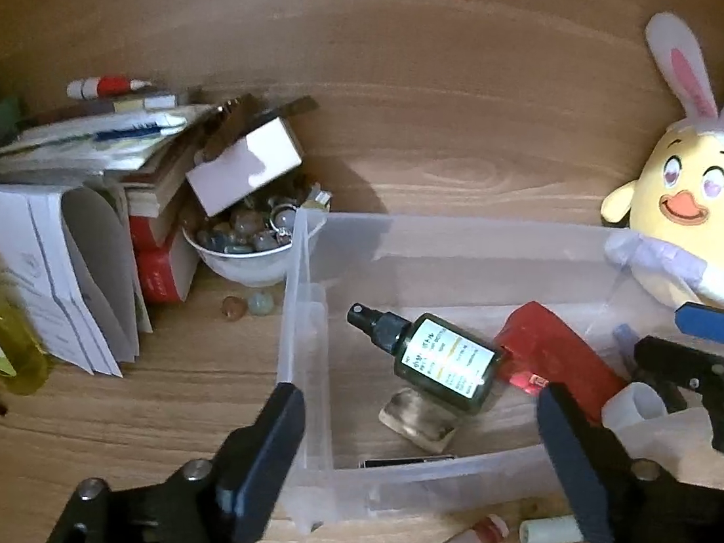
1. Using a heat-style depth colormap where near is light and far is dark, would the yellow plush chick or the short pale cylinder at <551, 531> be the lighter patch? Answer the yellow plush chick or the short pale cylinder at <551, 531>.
the short pale cylinder
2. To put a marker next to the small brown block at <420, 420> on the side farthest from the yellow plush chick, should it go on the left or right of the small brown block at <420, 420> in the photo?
left
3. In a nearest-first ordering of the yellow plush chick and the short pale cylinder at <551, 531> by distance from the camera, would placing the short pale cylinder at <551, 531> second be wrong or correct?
wrong
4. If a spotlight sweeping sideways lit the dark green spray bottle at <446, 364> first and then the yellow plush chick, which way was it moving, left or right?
right
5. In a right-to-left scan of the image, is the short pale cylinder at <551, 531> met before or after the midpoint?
before
